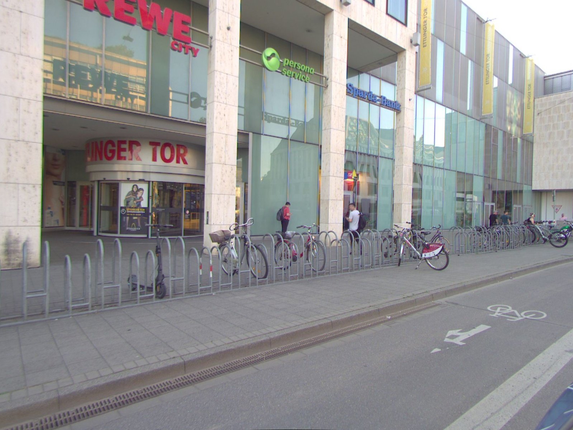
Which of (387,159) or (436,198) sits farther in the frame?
(436,198)

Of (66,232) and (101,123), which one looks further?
(66,232)

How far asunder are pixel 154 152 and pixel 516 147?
4053 centimetres

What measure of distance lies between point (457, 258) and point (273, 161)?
28.6 ft

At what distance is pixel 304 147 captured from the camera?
1750 centimetres

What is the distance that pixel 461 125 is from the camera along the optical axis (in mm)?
27417

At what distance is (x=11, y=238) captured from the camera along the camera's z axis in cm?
794

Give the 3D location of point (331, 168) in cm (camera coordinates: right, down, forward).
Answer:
(177, -175, 1403)

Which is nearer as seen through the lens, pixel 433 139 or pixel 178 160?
pixel 178 160

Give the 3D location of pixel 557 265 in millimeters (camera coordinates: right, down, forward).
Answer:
(7966, 1425, 10297)

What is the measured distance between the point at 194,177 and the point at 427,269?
1130 cm

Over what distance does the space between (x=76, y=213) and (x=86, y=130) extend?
22.6ft

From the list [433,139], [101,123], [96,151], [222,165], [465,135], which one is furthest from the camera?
[465,135]

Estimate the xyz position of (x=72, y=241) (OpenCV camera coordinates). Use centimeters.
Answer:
(-771, 92, 1302)

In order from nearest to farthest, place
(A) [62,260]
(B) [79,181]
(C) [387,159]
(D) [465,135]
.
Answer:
1. (A) [62,260]
2. (B) [79,181]
3. (C) [387,159]
4. (D) [465,135]

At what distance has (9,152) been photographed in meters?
7.85

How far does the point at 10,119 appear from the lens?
7833mm

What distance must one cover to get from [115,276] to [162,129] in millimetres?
7803

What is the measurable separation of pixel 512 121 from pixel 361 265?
32966 mm

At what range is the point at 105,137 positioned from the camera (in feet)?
49.7

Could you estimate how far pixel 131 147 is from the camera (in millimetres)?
14989

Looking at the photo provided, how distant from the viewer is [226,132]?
11125 millimetres

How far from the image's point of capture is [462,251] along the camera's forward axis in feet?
41.7
